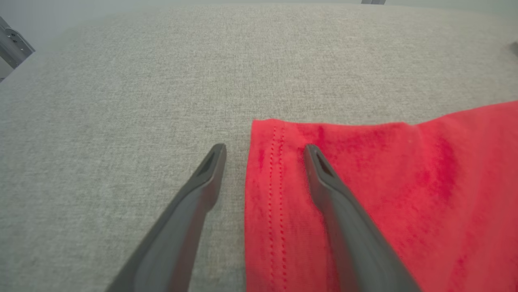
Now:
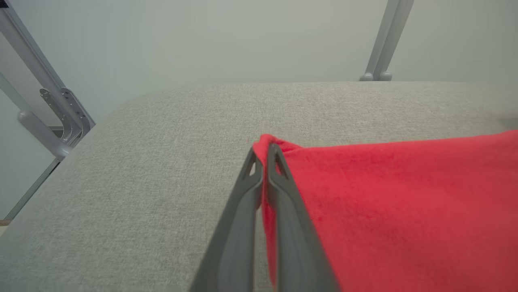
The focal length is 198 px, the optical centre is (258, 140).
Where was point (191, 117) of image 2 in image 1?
[137, 35]
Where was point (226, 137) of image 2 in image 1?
[178, 54]
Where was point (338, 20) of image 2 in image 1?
out of view
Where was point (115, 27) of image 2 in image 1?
out of view
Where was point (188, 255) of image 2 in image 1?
[113, 188]
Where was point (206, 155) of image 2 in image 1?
[149, 75]
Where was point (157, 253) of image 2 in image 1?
[73, 187]
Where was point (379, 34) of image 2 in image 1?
out of view
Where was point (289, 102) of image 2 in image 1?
[264, 17]
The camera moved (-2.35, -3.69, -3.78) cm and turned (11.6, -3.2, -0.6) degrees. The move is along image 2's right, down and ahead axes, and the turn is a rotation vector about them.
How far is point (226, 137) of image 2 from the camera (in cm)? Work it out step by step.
In image 1: (178, 54)
Lens distortion: small
With the camera's turn undone = (178, 54) rotated by (-11.6, 3.2, 0.6) degrees = (196, 99)
Parallax in y = 99 - 137 = -38 px
Pixels from centre = 99 - 140 = -41 px
Depth = (focal length * move down - pixels from centre * move ahead) / parallax = (198 * (-3.69) - (-41) * (-3.78)) / (-38) = (-730.62 - 154.98) / (-38) = -885.6 / (-38) = 23.3 cm
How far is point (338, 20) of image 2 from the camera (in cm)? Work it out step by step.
In image 1: out of view, so can't triangulate
Depth ~ 51.2 cm
